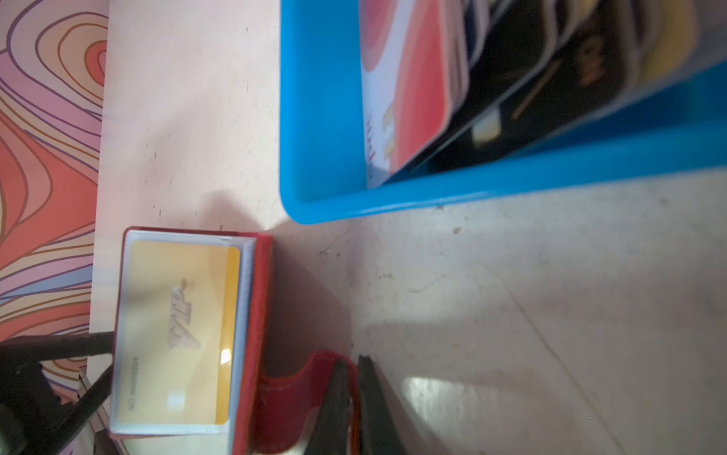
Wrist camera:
the point at (366, 433) depth: 0.061 m
farther item, the point at (291, 83) vs the point at (268, 60): the point at (268, 60)
more remote of the point at (203, 78) and the point at (472, 231): the point at (203, 78)
the point at (205, 79) observed depth: 0.198 m
the point at (312, 69) distance to camera: 0.076 m
